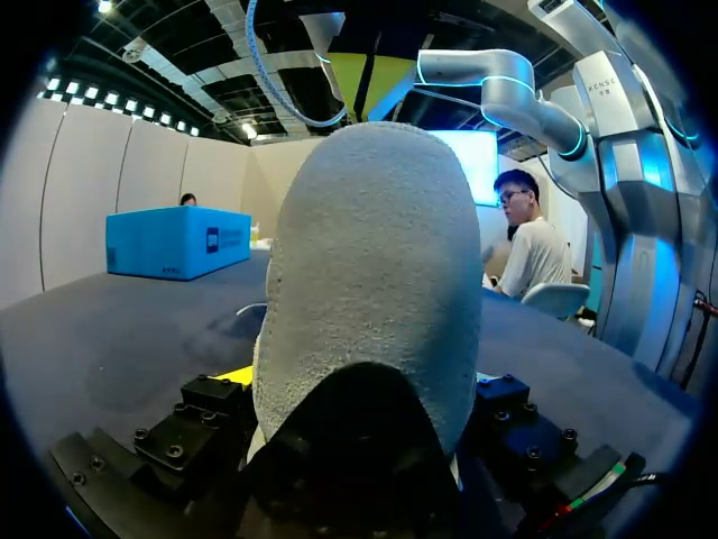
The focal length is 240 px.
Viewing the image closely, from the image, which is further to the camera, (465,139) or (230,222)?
(465,139)

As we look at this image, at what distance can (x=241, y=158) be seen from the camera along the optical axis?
2281 mm

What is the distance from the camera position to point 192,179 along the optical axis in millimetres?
1894

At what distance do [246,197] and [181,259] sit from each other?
2.43 m

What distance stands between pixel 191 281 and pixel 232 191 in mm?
2416

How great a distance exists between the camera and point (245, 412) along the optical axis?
6.6 cm

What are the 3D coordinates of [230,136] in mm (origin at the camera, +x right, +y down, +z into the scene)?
(-2962, -3245, 4291)

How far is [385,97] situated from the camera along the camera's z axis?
0.293 feet

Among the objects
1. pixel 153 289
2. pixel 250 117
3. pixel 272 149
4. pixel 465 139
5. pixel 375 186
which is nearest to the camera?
pixel 375 186

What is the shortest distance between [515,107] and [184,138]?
2700 mm

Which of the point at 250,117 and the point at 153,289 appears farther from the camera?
the point at 250,117

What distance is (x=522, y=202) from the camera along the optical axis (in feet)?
2.83

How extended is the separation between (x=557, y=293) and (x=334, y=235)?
975mm

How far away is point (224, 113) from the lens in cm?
362.2

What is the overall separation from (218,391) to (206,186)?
271.3 centimetres

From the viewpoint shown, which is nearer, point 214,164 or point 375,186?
point 375,186

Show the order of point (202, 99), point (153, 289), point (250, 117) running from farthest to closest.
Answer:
point (250, 117) > point (202, 99) > point (153, 289)

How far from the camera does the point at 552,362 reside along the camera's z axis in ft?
0.54

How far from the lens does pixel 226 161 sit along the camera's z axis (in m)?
2.14

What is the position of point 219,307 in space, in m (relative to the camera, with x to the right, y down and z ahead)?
(-0.175, 0.041, 0.265)

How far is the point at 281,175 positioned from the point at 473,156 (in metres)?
1.95

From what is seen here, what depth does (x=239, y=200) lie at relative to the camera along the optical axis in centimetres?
239.5

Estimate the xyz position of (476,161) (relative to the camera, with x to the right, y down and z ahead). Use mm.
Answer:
(961, -918, 1583)
